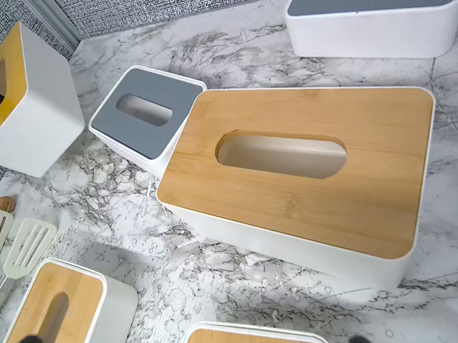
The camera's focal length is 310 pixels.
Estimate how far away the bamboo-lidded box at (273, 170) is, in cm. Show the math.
True span ~ 20.3 cm
Endpoints: (172, 156), (421, 191)
Apparent span = sqrt((421 - 172)**2 + (191 - 156)**2) = 251 px
Distance from the camera = focal length * true span / apparent span = 310 * 20.3 / 251 = 25.1 cm
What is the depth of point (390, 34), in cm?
34.0
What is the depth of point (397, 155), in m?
0.219
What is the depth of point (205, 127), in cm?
31.1
